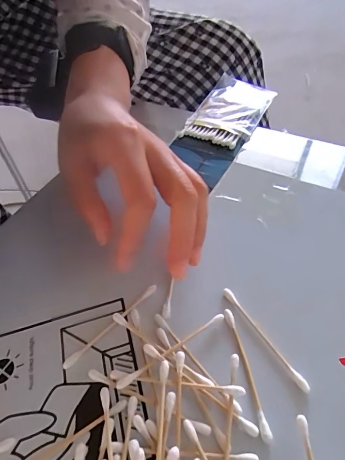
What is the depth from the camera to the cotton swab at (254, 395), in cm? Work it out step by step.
Opposite edges: (225, 309), (269, 444)
Actual size parallel to the image plane ~ 7.7 cm
Apparent size = sqrt((269 - 225)**2 + (444 - 309)**2) = 142 px
Focal length ~ 350 px
Depth = focal length * actual size / apparent size = 350 * 7.7 / 142 = 19.0 cm
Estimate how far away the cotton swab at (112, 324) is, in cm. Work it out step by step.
Opposite edges: (63, 368), (155, 285)
Actual size parallel to the image plane ~ 7.6 cm
Apparent size = sqrt((155 - 63)**2 + (368 - 285)**2) = 124 px
Depth = focal length * actual size / apparent size = 350 * 7.6 / 124 = 21.5 cm
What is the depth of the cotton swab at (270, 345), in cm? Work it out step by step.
Opposite edges: (223, 289), (308, 392)
Actual size parallel to the image plane ~ 7.7 cm
Apparent size = sqrt((308 - 223)**2 + (392 - 289)**2) = 134 px
Depth = focal length * actual size / apparent size = 350 * 7.7 / 134 = 20.1 cm
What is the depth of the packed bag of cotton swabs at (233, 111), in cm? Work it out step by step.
Opposite edges: (177, 136), (276, 93)
Actual size parallel to the image plane ~ 11.1 cm
Apparent size = sqrt((276 - 177)**2 + (136 - 93)**2) = 108 px
Depth = focal length * actual size / apparent size = 350 * 11.1 / 108 = 36.0 cm
